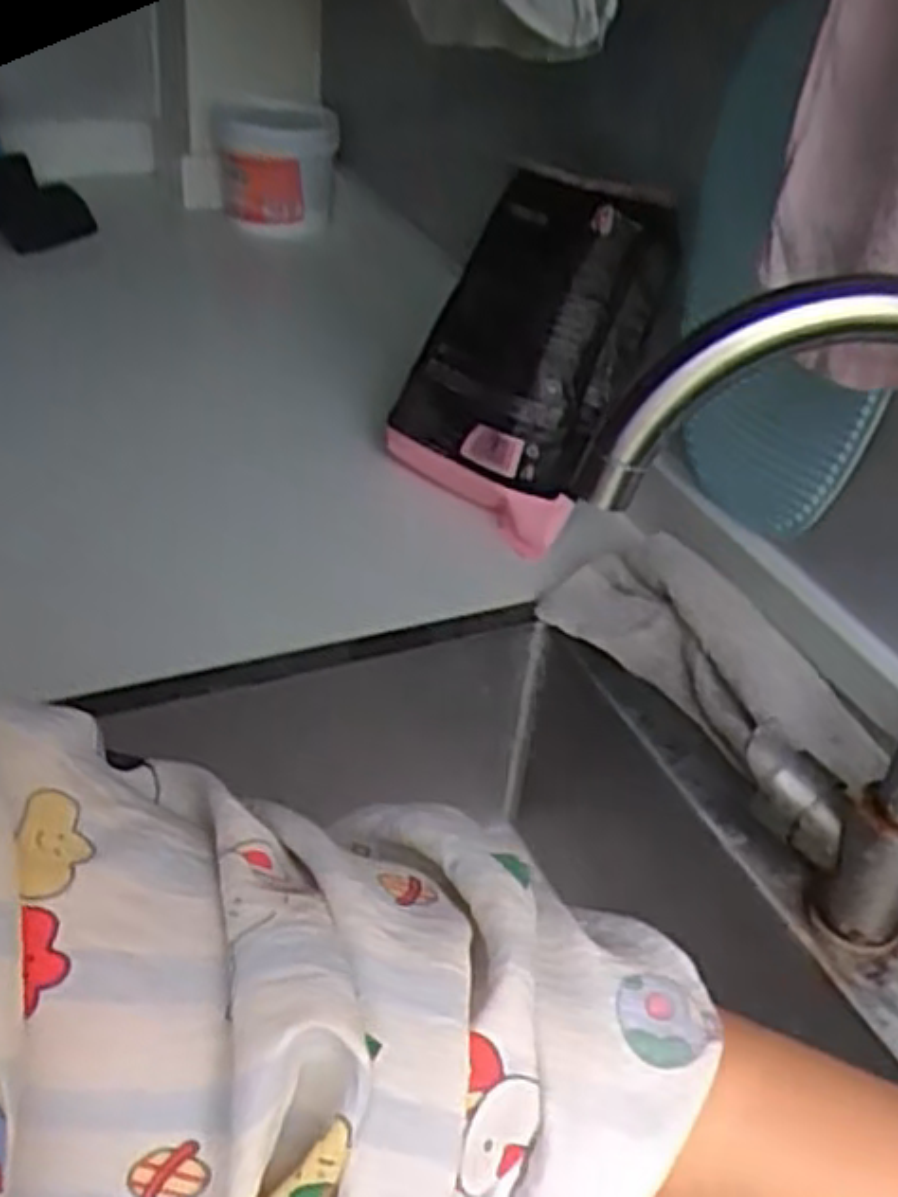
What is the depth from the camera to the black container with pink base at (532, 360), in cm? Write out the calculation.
Opposite edges: (622, 187), (467, 501)
True span across the line of sight ≈ 25.7 cm
Apparent span = sqrt((622 - 467)^2 + (501 - 187)^2) = 350 px
Focal length ≈ 1220 px
Depth = focal length * true span / apparent span = 1220 * 25.7 / 350 = 89.6 cm
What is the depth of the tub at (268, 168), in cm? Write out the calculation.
Opposite edges: (275, 101), (275, 233)
True span across the line of sight ≈ 14.2 cm
Apparent span = 233 - 101 = 132 px
Depth = focal length * true span / apparent span = 1220 * 14.2 / 132 = 131.2 cm
